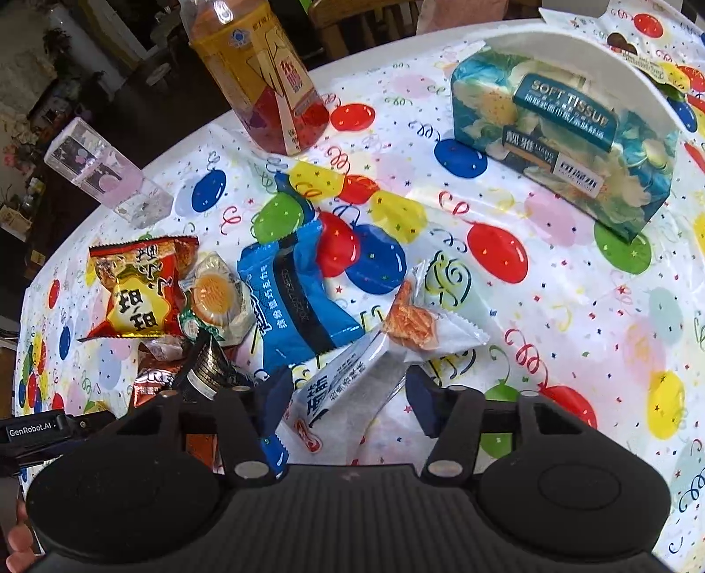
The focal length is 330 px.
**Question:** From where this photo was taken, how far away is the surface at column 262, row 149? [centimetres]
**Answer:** 27.4 cm

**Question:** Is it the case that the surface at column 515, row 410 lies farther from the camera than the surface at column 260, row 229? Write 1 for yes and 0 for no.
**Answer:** 0

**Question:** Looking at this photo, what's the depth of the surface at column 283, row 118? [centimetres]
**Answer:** 23.6 cm

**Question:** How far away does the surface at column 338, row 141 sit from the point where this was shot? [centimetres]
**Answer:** 26.8 cm

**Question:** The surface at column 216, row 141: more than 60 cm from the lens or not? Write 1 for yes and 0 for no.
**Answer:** 0

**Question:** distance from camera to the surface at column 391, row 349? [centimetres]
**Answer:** 14.9 cm

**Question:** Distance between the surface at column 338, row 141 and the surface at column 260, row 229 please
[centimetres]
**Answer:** 10.4 cm

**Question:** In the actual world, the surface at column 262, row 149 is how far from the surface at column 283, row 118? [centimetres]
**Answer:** 4.7 cm

